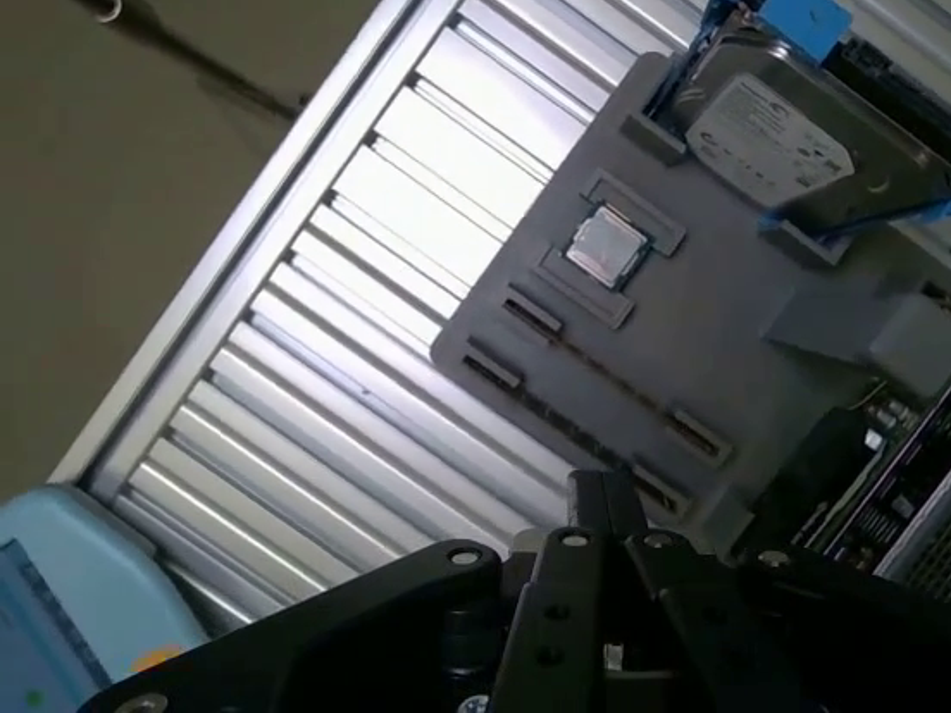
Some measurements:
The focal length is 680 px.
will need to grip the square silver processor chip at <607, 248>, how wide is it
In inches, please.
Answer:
Measured across, the square silver processor chip at <607, 248> comes to 1.4 in.
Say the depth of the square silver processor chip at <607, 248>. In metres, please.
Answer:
Relative to the camera, the square silver processor chip at <607, 248> sits at a depth of 0.356 m.
